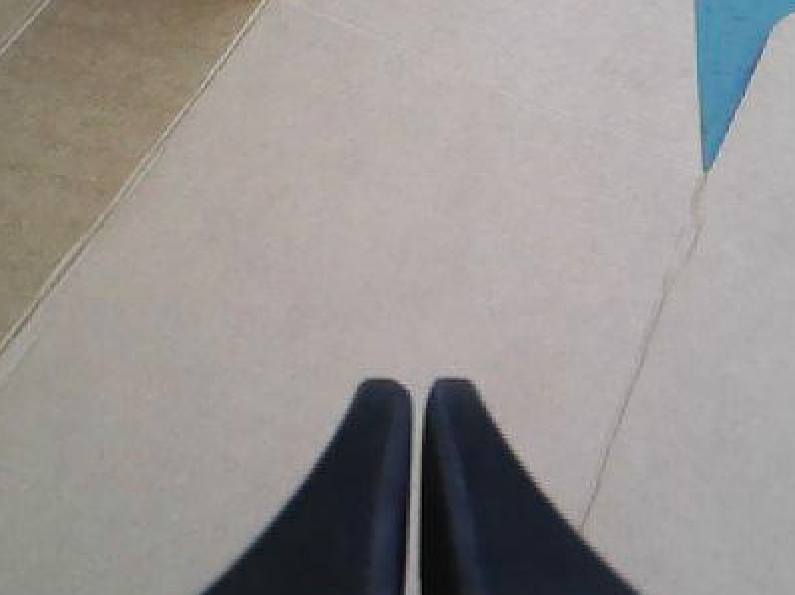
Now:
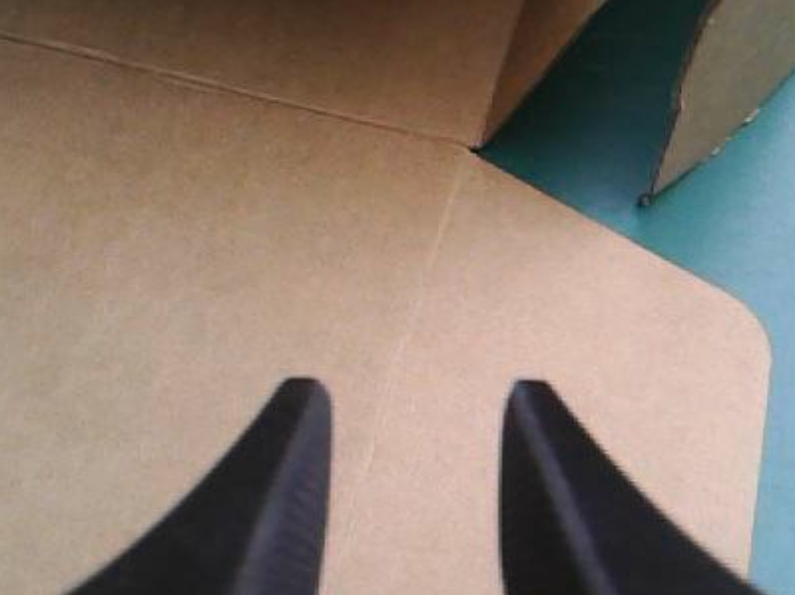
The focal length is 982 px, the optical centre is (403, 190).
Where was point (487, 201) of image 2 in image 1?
hidden
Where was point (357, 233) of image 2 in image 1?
hidden
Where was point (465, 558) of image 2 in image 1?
out of view
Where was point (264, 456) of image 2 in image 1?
on the gripper
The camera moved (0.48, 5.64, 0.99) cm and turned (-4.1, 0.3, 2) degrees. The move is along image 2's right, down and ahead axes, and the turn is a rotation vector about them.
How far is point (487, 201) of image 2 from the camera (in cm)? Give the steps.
Match in image 1: hidden, so can't triangulate
Estimated depth ≈ 29.8 cm
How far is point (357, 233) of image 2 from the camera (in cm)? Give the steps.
Match in image 1: hidden, so can't triangulate
Estimated depth ≈ 29.3 cm
